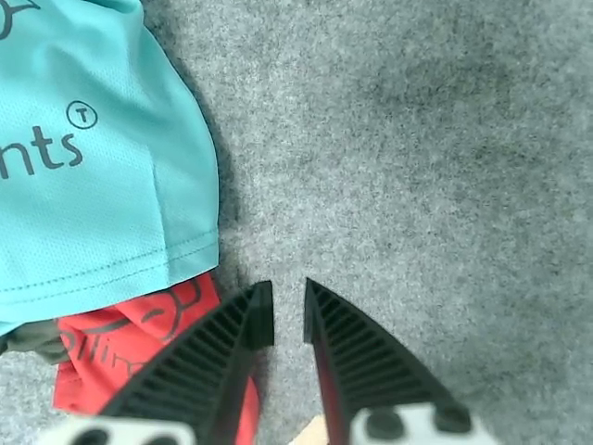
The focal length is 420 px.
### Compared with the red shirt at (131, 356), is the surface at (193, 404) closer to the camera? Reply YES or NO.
YES

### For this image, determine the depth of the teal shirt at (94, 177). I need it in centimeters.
17.6

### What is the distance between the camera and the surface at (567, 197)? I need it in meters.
0.228

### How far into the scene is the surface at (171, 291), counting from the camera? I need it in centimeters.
20.1

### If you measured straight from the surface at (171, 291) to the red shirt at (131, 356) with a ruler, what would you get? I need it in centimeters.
4.0

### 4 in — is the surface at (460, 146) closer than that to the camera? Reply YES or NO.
NO

